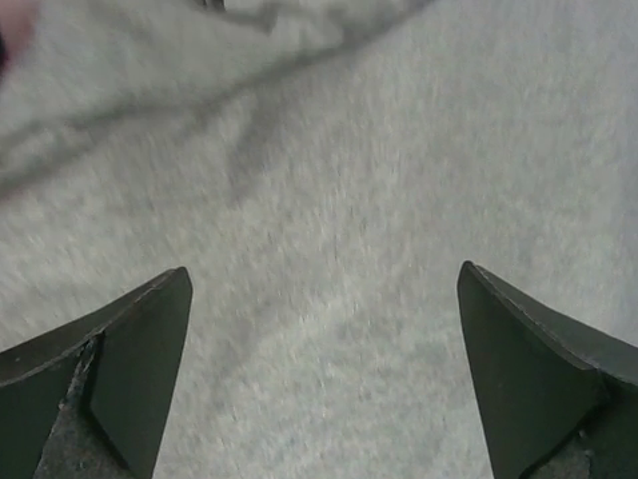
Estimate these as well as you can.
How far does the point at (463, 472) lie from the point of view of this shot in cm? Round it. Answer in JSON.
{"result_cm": 43}
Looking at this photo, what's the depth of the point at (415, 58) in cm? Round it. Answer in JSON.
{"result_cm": 35}
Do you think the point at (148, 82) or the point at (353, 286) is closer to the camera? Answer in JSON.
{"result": "point at (148, 82)"}
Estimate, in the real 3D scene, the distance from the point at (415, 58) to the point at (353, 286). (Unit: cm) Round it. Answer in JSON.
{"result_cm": 16}
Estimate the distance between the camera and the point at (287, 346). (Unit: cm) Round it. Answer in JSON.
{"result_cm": 35}
